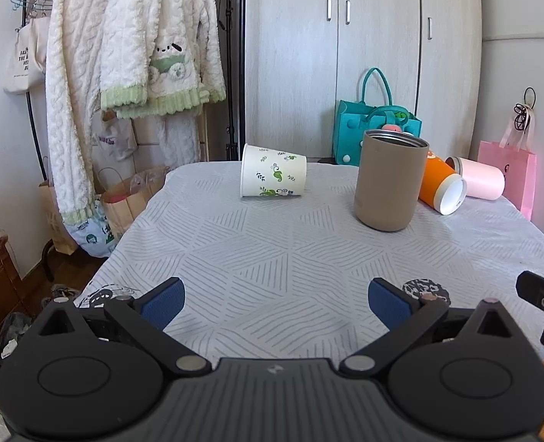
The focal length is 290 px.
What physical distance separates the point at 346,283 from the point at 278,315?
70 millimetres

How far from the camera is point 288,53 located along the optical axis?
89.7cm

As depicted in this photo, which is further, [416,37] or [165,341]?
[416,37]

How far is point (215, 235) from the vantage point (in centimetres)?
29.5

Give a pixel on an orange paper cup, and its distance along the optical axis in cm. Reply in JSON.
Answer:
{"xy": [442, 185], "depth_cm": 32.2}

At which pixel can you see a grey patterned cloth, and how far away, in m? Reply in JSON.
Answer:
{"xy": [270, 253], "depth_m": 0.272}

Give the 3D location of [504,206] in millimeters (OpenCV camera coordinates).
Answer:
(406, -22, 379)

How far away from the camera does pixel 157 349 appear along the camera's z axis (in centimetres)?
6.3

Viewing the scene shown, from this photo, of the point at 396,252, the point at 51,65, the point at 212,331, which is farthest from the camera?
the point at 51,65

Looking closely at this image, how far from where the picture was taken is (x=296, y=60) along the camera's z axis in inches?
35.86

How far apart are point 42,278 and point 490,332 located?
1.567 m

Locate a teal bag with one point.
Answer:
[373,130]

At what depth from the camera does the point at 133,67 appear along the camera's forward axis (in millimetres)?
517

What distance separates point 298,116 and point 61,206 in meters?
0.874

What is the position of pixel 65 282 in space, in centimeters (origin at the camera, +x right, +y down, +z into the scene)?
(-94.7, 29.2, 104.8)

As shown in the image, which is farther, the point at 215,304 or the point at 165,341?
the point at 215,304

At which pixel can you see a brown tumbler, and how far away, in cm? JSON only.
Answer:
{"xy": [389, 181], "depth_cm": 27.5}

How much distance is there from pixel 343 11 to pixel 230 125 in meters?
0.707

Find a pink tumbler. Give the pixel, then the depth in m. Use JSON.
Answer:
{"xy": [479, 178], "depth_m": 0.373}

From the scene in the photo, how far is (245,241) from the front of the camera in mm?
287

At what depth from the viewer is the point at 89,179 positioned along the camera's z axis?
75.5cm

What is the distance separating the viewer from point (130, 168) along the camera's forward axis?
48.87 inches
